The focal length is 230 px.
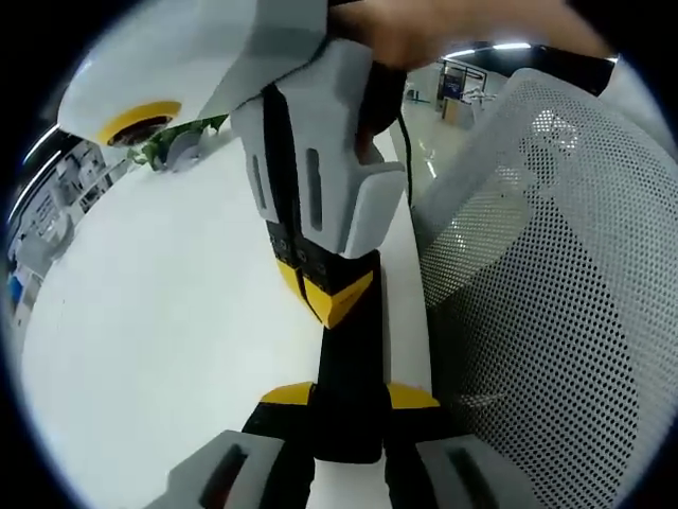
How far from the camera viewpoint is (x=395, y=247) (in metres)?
0.201

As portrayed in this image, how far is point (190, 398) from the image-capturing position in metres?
0.108

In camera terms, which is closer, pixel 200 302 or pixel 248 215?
pixel 200 302

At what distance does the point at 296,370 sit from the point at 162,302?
0.150 metres

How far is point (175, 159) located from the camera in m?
0.346

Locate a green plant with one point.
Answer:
(175, 136)

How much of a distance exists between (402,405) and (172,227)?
0.327 meters

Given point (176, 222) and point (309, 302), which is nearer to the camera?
point (309, 302)

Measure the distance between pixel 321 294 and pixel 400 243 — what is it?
124 millimetres

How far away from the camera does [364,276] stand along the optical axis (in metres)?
0.104

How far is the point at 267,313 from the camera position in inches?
6.18

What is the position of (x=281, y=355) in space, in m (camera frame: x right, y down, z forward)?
(-0.047, 0.055, 0.137)

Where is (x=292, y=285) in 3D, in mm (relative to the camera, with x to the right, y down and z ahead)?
(-33, 7, 121)

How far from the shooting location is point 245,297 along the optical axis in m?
0.165

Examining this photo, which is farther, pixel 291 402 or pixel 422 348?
pixel 422 348

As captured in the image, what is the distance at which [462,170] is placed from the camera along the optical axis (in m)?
0.180

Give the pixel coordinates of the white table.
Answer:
(159, 319)

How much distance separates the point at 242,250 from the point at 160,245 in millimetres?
138

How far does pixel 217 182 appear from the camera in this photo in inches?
11.81

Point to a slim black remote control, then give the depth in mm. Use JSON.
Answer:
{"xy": [350, 354], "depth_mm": 117}
